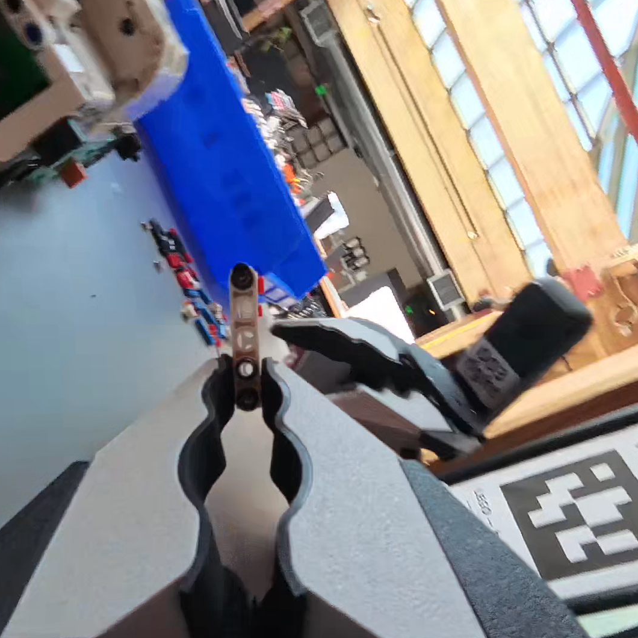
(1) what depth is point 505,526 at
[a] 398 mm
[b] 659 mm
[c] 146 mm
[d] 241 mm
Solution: b
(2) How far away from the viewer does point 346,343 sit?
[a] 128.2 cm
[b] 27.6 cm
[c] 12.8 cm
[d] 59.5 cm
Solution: b
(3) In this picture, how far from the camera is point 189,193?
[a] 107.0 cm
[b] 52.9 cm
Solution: b
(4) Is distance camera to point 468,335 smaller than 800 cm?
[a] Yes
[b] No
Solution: a
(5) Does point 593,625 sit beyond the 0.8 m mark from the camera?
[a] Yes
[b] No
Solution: a
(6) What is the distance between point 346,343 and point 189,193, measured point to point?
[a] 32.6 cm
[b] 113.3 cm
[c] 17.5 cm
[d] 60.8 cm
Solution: a
